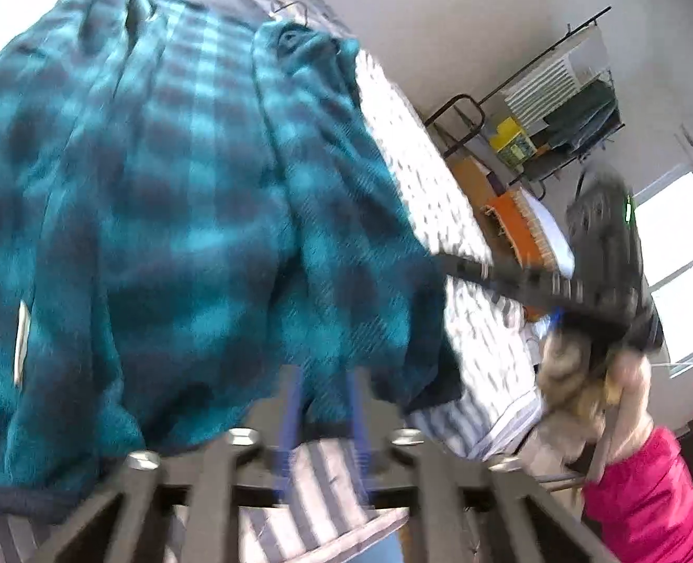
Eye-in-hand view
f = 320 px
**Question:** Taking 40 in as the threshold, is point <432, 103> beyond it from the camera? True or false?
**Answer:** True

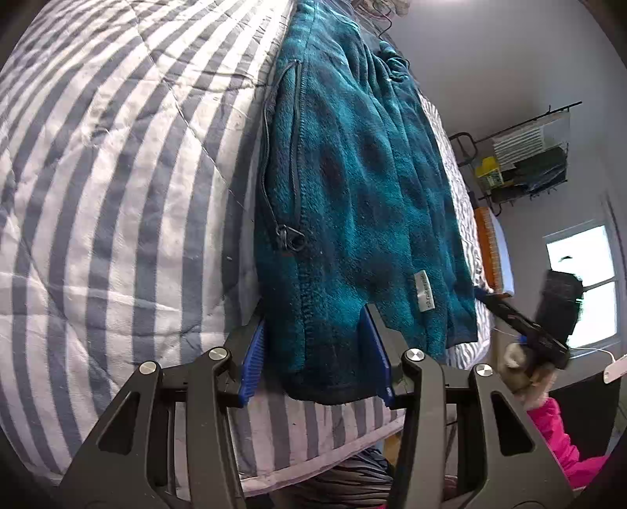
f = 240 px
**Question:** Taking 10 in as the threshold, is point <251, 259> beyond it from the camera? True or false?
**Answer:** False

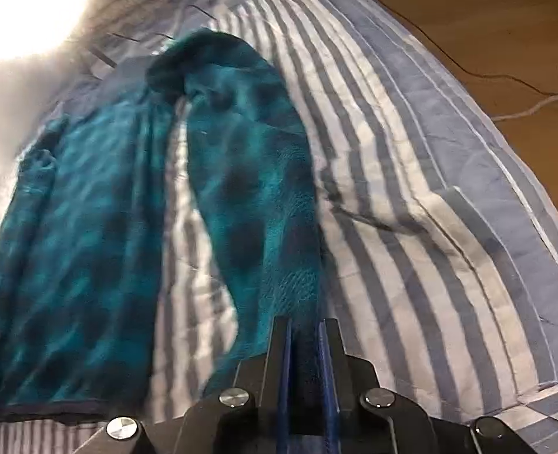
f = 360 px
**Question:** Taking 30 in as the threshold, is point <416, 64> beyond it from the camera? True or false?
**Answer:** False

